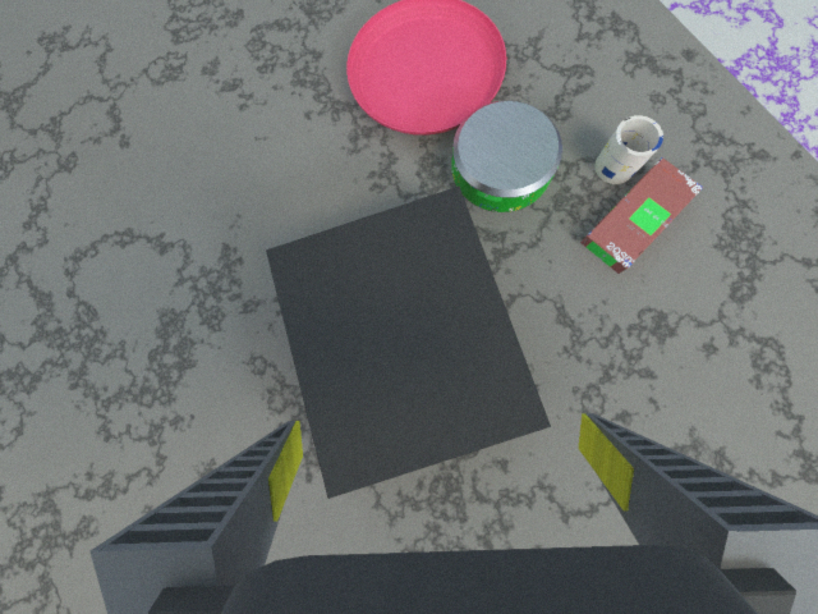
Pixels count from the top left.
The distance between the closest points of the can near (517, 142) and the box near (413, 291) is 2.0 centimeters.
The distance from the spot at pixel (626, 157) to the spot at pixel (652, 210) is 4.6 centimeters.
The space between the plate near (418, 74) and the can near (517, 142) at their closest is 0.4 centimeters.
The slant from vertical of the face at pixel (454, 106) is 90 deg.
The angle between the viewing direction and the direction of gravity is 12 deg.
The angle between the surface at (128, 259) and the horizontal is 0 deg.
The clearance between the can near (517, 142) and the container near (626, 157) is 3.6 centimeters.
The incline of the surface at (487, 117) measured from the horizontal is 0 deg.
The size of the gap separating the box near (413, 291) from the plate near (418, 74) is 7.7 centimeters.
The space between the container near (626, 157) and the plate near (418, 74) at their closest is 10.1 centimeters.
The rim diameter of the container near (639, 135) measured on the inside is 2.8 centimeters.
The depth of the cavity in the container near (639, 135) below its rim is 3.9 centimeters.
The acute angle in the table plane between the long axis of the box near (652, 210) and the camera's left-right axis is 45 deg.
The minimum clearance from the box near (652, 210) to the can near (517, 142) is 4.9 centimeters.
